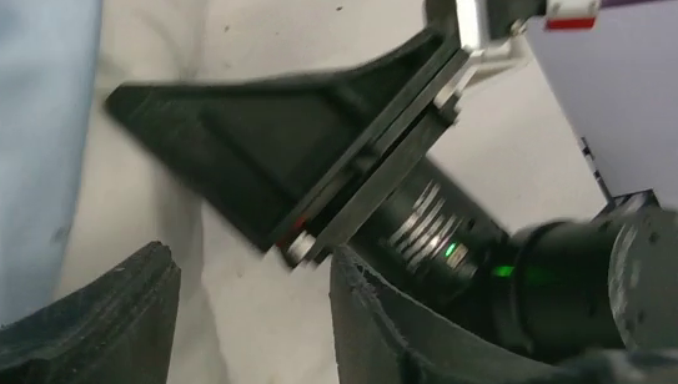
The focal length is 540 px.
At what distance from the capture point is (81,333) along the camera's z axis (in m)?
0.079

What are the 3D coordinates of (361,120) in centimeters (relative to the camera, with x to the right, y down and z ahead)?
(0.7, -2.5, 18.9)

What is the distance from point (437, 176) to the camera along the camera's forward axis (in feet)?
0.735

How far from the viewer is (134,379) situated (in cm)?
10.0

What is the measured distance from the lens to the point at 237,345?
37.0 cm

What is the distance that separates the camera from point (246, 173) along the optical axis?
18.9cm

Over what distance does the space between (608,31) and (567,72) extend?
0.062 m

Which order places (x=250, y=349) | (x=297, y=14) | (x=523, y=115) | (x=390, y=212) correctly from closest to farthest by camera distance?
(x=390, y=212) < (x=250, y=349) < (x=297, y=14) < (x=523, y=115)

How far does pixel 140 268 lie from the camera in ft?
0.376

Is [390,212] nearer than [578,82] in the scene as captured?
Yes

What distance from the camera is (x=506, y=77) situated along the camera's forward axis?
1.871 ft

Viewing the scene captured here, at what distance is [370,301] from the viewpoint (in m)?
0.101

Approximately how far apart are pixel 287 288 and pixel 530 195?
0.287 m

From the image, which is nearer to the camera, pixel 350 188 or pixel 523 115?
pixel 350 188

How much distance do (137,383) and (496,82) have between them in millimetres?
513

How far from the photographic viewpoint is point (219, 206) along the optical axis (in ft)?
0.613

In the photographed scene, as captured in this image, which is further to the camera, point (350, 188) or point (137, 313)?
point (350, 188)

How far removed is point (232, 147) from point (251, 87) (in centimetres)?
2.2

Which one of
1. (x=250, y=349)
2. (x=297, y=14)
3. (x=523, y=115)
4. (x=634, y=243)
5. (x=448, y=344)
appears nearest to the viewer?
(x=448, y=344)

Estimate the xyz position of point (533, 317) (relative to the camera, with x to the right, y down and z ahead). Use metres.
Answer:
(0.067, 0.044, 0.199)

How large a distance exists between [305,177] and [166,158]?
0.049 metres

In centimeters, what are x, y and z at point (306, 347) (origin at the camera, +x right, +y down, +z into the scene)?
(-2.5, 11.5, 40.0)

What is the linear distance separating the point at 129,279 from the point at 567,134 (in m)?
0.586
